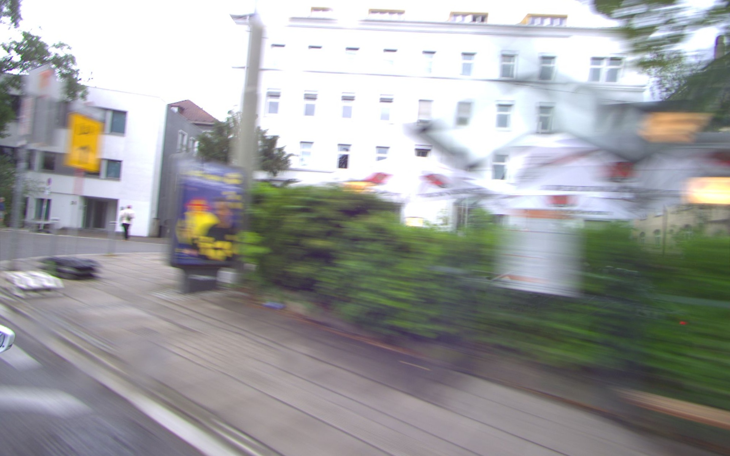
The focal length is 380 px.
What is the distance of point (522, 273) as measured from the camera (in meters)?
3.94

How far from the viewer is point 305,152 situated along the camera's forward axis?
3112 centimetres

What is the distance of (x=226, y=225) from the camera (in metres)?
6.86

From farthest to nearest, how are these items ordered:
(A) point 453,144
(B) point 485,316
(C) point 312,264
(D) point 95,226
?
1. (D) point 95,226
2. (C) point 312,264
3. (B) point 485,316
4. (A) point 453,144

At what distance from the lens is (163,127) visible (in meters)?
27.9

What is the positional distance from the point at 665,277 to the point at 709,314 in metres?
0.45

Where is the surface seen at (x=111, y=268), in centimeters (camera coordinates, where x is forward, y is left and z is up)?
(846, 575, -64)

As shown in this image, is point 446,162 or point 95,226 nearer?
point 446,162

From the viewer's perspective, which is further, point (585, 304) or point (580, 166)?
point (580, 166)

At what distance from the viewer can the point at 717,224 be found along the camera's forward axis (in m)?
3.73

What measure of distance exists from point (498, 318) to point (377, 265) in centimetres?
154

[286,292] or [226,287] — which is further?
[226,287]

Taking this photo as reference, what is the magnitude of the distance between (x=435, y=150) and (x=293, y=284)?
3506mm

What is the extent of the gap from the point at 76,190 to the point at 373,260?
29.0 m

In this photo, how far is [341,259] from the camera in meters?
5.21

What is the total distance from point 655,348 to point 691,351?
27 cm

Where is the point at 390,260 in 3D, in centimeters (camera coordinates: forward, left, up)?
(491, -31, -28)

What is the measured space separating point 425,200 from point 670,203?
222 inches

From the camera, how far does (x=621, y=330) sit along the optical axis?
343 cm

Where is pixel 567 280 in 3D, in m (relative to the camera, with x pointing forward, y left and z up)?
(3.83, -2.05, -0.41)

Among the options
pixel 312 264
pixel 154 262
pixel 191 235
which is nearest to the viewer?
pixel 312 264

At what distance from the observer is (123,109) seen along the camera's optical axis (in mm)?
26698

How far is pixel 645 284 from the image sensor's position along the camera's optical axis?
3.80 metres
